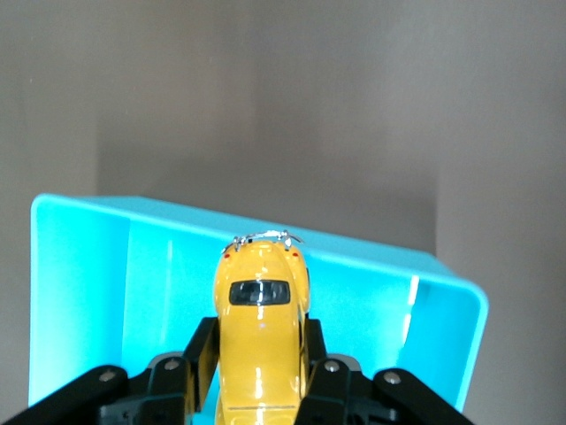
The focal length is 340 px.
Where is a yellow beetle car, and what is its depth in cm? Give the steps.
Location: (259, 332)
Edges: (219, 328), (310, 327)
Span in pixels = sqrt((310 - 219)^2 + (328 - 327)^2) = 91 px
Real span ≈ 4.1 cm
Distance = focal length * real span / span in pixels = 340 * 4.1 / 91 = 15.3 cm
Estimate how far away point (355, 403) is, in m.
0.104
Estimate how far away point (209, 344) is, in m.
0.141
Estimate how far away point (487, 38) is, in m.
0.257
